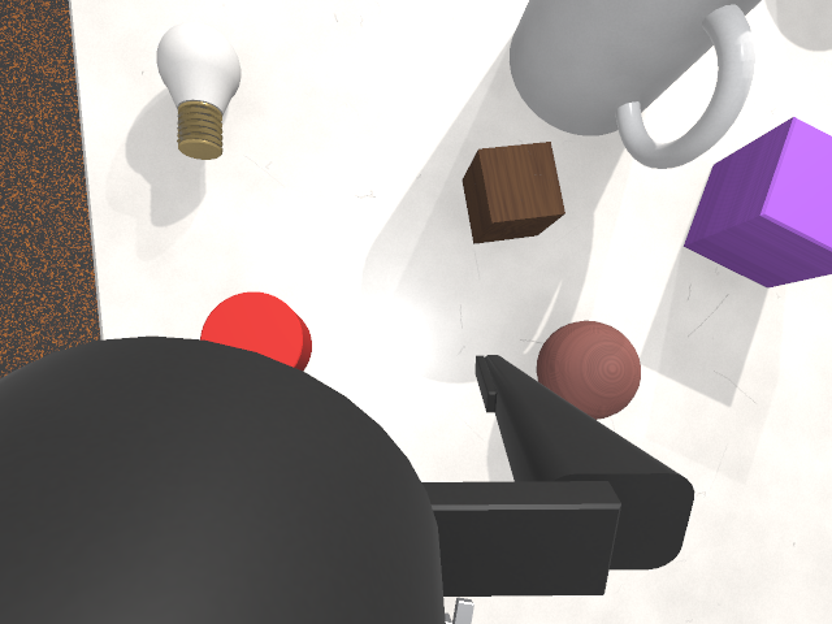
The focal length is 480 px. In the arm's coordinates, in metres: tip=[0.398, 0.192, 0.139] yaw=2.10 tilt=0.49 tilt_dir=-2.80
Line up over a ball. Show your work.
Ball: pixel (590, 367)
Spot straight below the gripper: (316, 368)
Gap right in the image ≈ 0.103 m
Gap up in the image ≈ -0.001 m
Image right, in the arm's axes = (cos(yaw), sin(yaw)) = (cos(2.10), sin(2.10)) = (-0.505, 0.863)
Image up, in the arm's axes = (-sin(yaw), cos(yaw)) = (-0.863, -0.505)
Move = gap right × image right + gap up × image up = 0.103 × (-0.505, 0.863) + (-0.001) × (-0.863, -0.505) = (-0.051, 0.089) m
Goal = tip + move = (0.398, 0.192) + (-0.051, 0.089) = (0.347, 0.281) m
Distance to move = √((-0.051)² + 0.089²) = 0.103 m
Lined up to begin with (within 0.02 m)? 0.103 ≥ 0.02, so no
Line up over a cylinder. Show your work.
Cylinder: pixel (260, 328)
Spot straight below the gripper: (316, 368)
Gap right in the image ≈ -0.016 m
Gap up in the image ≈ 0.013 m
Image right, in the arm's axes = (cos(yaw), sin(yaw)) = (cos(2.10), sin(2.10)) = (-0.505, 0.863)
Image up, in the arm's axes = (-sin(yaw), cos(yaw)) = (-0.863, -0.505)
Move = gap right × image right + gap up × image up = -0.016 × (-0.505, 0.863) + 0.013 × (-0.863, -0.505) = (-0.003, -0.020) m
Goal = tip + move = (0.398, 0.192) + (-0.003, -0.020) = (0.395, 0.172) m
Distance to move = √((-0.003)² + (-0.020)²) = 0.02022 m
Lined up to begin with (within 0.02 m)? 0.02022 ≥ 0.02, so no
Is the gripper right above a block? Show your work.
Block: pixel (512, 191)
Spot straight below the gripper: (316, 368)
Gap right in the image ≈ 0.078 m
Gap up in the image ≈ 0.068 m
Image right, in the arm's axes = (cos(yaw), sin(yaw)) = (cos(2.10), sin(2.10)) = (-0.505, 0.863)
Image up, in the arm's axes = (-sin(yaw), cos(yaw)) = (-0.863, -0.505)
Move = gap right × image right + gap up × image up = 0.078 × (-0.505, 0.863) + 0.068 × (-0.863, -0.505) = (-0.098, 0.033) m
Goal = tip + move = (0.398, 0.192) + (-0.098, 0.033) = (0.300, 0.225) m
Distance to move = √((-0.098)² + 0.033²) = 0.103 m
Lined up (within 0.02 m)? 0.103 ≥ 0.02, so no
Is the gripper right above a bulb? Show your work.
Bulb: pixel (199, 85)
Spot straight below the gripper: (316, 368)
Gap right in the image ≈ -0.044 m
Gap up in the image ≈ 0.108 m
Image right, in the arm's axes = (cos(yaw), sin(yaw)) = (cos(2.10), sin(2.10)) = (-0.505, 0.863)
Image up, in the arm's axes = (-sin(yaw), cos(yaw)) = (-0.863, -0.505)
Move = gap right × image right + gap up × image up = -0.044 × (-0.505, 0.863) + 0.108 × (-0.863, -0.505) = (-0.071, -0.093) m
Goal = tip + move = (0.398, 0.192) + (-0.071, -0.093) = (0.327, 0.099) m
Distance to move = √((-0.071)² + (-0.093)²) = 0.117 m
Lined up (within 0.02 m)? 0.117 ≥ 0.02, so no
